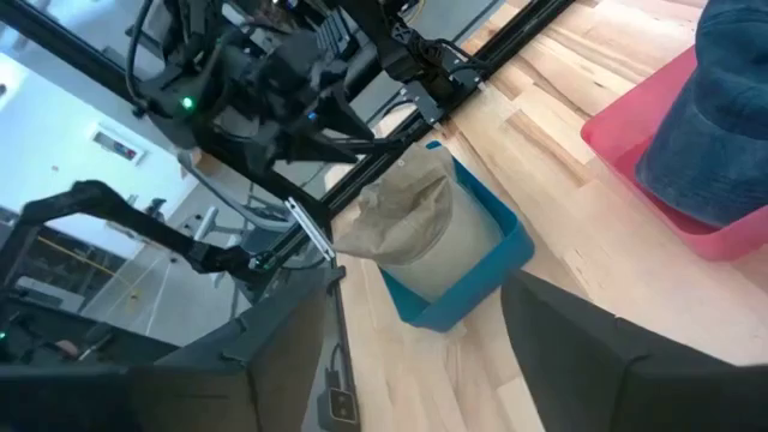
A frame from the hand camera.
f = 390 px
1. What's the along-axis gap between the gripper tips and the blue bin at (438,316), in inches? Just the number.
12.2
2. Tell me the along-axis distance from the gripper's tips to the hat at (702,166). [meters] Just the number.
0.237
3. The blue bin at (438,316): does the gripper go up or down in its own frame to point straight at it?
down
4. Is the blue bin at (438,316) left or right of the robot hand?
right
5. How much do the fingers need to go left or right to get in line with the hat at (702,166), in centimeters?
27.0 right
